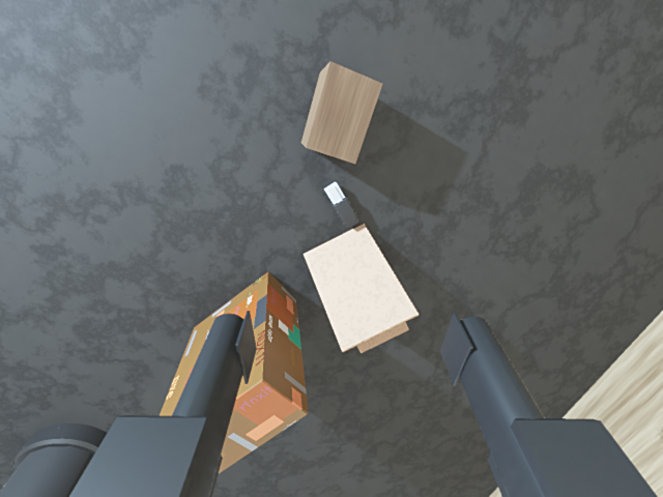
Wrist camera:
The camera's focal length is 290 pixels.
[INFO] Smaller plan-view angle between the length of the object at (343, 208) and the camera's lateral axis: 59°
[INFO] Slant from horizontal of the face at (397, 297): 61°
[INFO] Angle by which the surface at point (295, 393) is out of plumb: 0°
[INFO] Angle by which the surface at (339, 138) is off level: 0°
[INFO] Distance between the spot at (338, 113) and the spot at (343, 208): 8 cm
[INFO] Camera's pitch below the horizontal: 64°
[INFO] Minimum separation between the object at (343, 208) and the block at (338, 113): 2 cm
